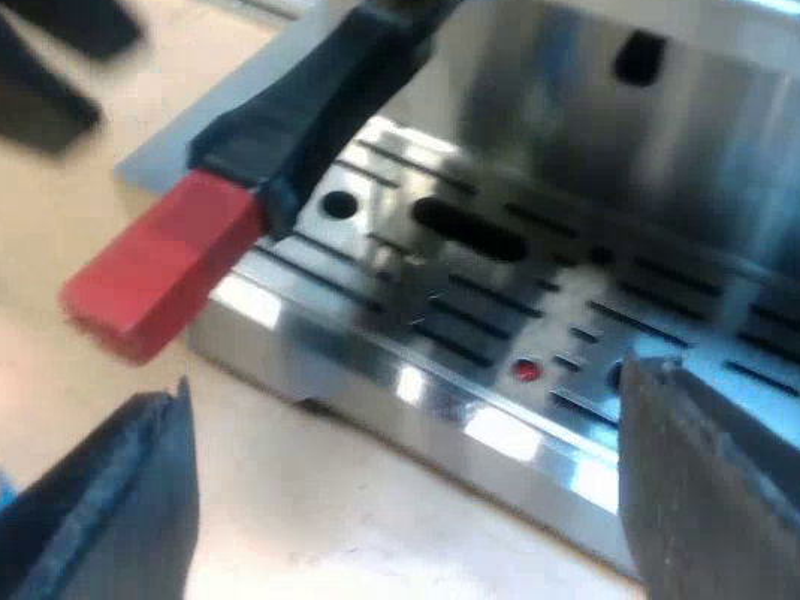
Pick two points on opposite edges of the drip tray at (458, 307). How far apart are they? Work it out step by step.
Actual size ≈ 13.2 cm
Opposite edges: (478, 487), (617, 217)
Apparent size = sqrt((617 - 478)^2 + (487 - 217)^2) = 304 px
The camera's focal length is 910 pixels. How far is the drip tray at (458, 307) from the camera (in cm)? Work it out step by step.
Distance = focal length * actual size / apparent size = 910 * 13.2 / 304 = 39.5 cm
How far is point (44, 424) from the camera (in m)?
0.41
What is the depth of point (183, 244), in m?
0.21
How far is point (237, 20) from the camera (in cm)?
60.9
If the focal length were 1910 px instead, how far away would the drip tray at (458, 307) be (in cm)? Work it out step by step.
Distance = focal length * actual size / apparent size = 1910 * 13.2 / 304 = 82.9 cm
